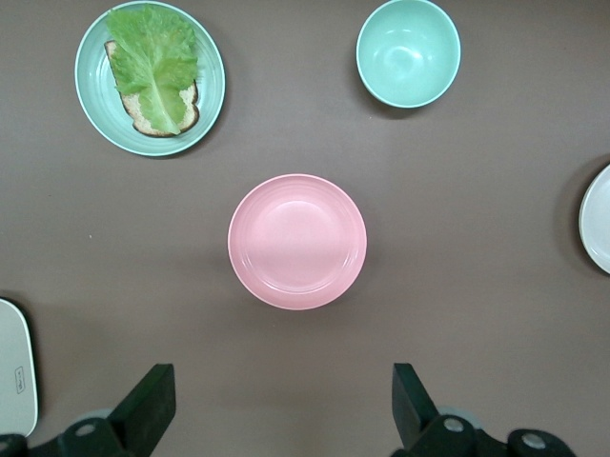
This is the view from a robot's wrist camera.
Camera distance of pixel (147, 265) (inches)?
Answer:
22.0 in.
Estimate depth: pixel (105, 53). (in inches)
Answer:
19.9 in.
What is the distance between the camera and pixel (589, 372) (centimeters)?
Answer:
59.1 cm.
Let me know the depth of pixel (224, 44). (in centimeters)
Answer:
51.7 cm.
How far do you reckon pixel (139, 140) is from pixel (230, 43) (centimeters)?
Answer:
18.8 cm.
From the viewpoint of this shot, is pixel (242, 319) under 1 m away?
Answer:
Yes.
